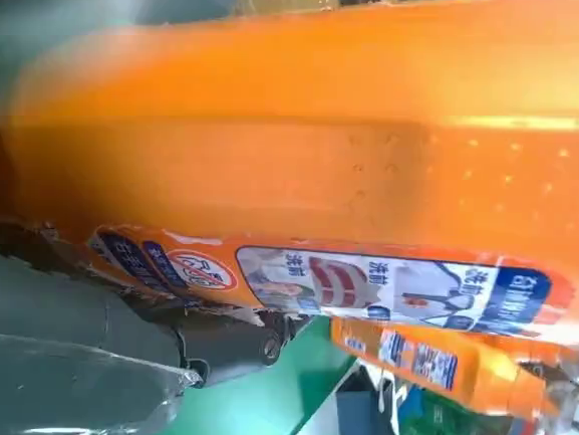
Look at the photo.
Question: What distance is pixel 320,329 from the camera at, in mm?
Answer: Estimated at 619 mm.

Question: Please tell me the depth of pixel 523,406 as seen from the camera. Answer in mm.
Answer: About 521 mm.

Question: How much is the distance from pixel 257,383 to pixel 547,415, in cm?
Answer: About 33.3 cm.

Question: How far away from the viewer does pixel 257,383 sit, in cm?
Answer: 52.7 cm or so.

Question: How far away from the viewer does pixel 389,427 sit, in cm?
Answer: It's 68.7 cm away.

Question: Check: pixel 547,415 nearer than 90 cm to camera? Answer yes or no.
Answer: yes

